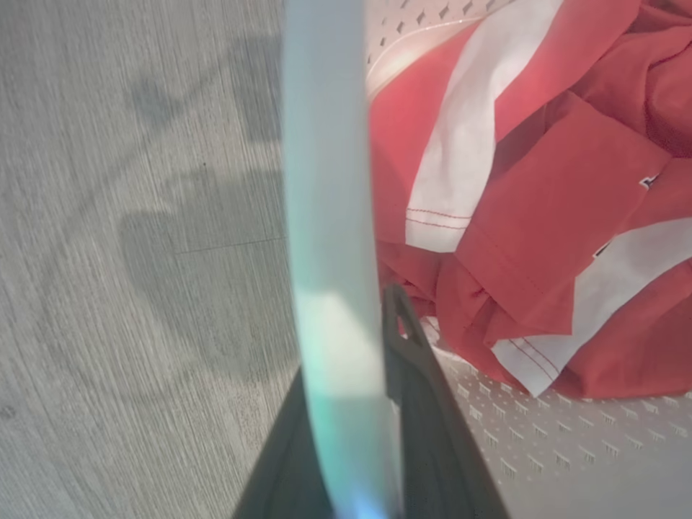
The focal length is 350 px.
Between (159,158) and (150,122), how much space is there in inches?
0.75

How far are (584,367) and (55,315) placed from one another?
11.41 inches

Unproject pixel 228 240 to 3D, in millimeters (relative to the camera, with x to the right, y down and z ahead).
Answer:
(-68, -11, 211)

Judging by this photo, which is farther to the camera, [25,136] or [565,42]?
[25,136]

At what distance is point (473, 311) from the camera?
0.532ft

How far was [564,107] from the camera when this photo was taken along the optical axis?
5.29 inches

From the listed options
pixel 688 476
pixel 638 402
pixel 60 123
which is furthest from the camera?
pixel 60 123

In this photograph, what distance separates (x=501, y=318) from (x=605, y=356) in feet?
0.193

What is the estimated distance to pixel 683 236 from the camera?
0.127 meters

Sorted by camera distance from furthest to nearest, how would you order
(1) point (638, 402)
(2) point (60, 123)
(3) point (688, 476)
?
(2) point (60, 123) > (1) point (638, 402) > (3) point (688, 476)

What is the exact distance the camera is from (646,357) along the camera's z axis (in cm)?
16.2

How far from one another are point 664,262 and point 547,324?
0.056 metres

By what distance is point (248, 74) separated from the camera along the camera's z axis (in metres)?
0.187

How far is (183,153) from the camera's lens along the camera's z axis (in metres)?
0.196

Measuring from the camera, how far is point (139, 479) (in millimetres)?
251

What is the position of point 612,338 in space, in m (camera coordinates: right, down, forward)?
(0.132, 0.040, 0.163)

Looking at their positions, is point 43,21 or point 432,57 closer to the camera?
point 432,57

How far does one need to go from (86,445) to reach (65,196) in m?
0.161

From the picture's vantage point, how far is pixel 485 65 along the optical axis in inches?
5.30

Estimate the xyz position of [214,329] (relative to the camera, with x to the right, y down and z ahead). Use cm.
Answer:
(-8.0, 4.3, 22.5)

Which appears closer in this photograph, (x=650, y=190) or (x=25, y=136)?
(x=650, y=190)

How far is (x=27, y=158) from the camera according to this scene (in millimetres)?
192
